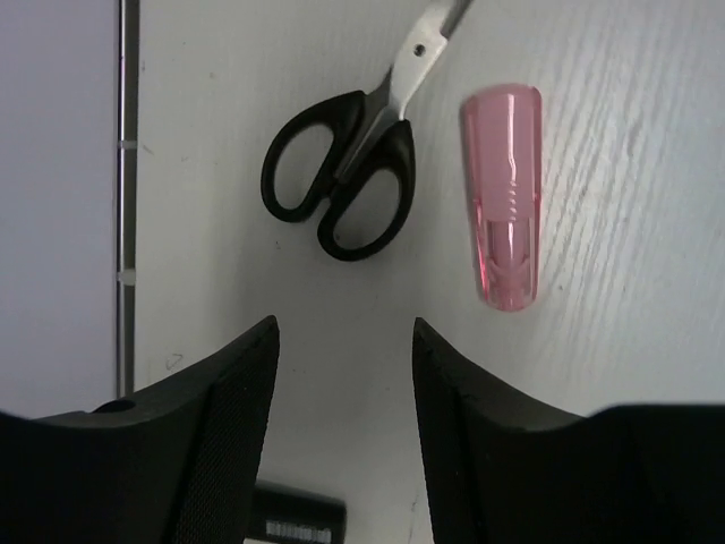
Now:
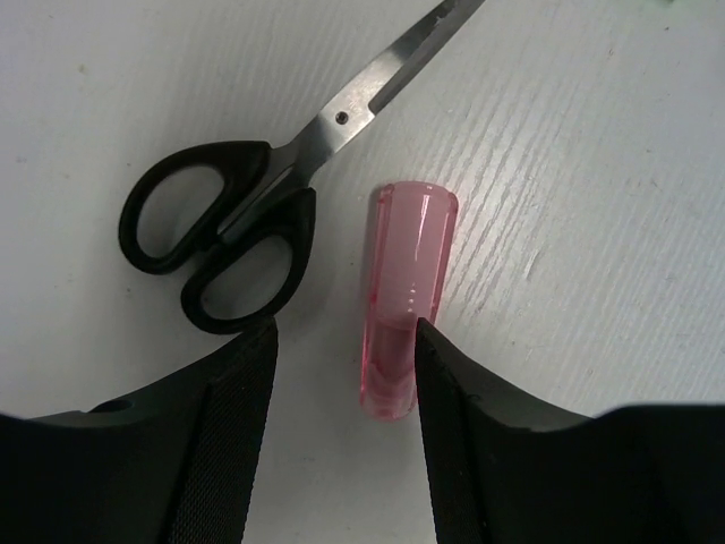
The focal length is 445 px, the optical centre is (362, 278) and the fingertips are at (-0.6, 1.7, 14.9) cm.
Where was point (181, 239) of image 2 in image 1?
[309, 190]
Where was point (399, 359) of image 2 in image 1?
[513, 251]
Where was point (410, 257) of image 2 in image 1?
[505, 158]
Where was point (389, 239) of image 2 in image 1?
[482, 146]
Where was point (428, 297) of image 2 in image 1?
[529, 192]
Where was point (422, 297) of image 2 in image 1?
[523, 192]
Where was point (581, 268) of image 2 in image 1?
[686, 129]
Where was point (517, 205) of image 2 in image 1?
[602, 84]
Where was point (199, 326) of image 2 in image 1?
[339, 258]
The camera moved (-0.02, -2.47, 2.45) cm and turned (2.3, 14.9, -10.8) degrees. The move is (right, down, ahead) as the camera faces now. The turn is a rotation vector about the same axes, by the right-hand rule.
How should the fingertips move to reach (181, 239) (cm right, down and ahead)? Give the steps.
In image 1: (309, 190)
Lens distortion: small
Corrected for the turn = (309, 190) rotated by (-2.3, -14.9, 10.8) degrees = (204, 183)
Parallax in y = 183 - 239 = -56 px
Pixels from centre = 183 - 278 = -95 px
Depth = (focal length × move down - pixels from centre × move ahead) / parallax = (445 × (-2.47) - (-95) × 2.45) / (-56) = (-1099.15 - (-232.75)) / (-56) = -866.4 / (-56) = 15.5 cm
Right of the camera = (x - centre x) × depth / focal length = (181 - 362) × 15.5 / 445 = -6.3 cm
Down from the camera = (y - centre y) × depth / focal length = (239 - 278) × 15.5 / 445 = -1.4 cm
Offset = (right, down, depth) - fingertips = (-6.3, -1.4, 15.5) - (-0.6, 1.7, 14.9) = (-5.7, -3.1, 0.6) cm
Between the fingers? no
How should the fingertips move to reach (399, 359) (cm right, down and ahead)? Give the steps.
In image 1: (513, 251)
Lens distortion: small
Corrected for the turn = (513, 251) rotated by (-2.3, -14.9, 10.8) degrees = (393, 287)
Parallax in y = 287 - 359 = -72 px
Pixels from centre = 287 - 278 = 9 px
Depth = (focal length × move down - pixels from centre × move ahead) / parallax = (445 × (-2.47) - 9 × 2.45) / (-72) = (-1099.15 - 22.05) / (-72) = -1121.2 / (-72) = 15.6 cm
Right of the camera = (x - centre x) × depth / focal length = (399 - 362) × 15.6 / 445 = 1.3 cm
Down from the camera = (y - centre y) × depth / focal length = (359 - 278) × 15.6 / 445 = 2.8 cm
Offset = (right, down, depth) - fingertips = (1.3, 2.8, 15.6) - (-0.6, 1.7, 14.9) = (1.9, 1.1, 0.7) cm
Between the fingers? maybe
